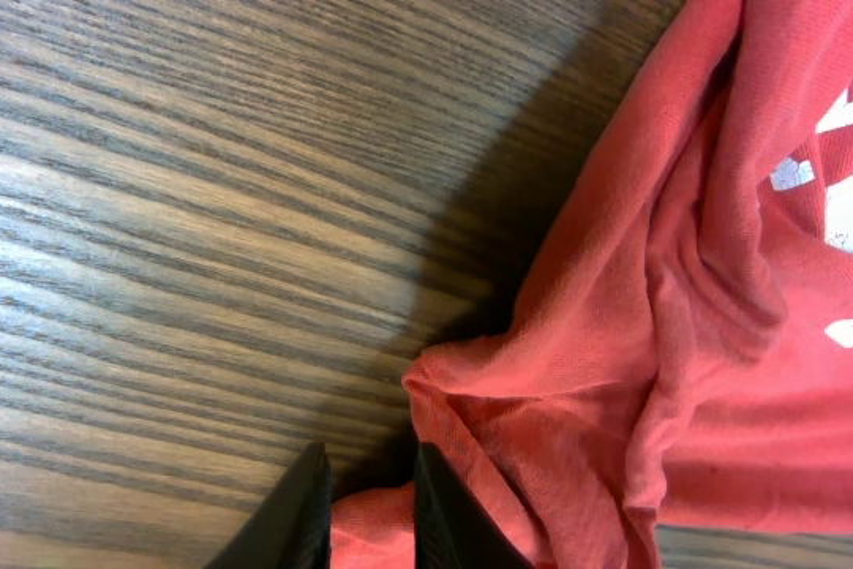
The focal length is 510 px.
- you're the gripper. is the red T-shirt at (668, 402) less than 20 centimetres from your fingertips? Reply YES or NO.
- YES
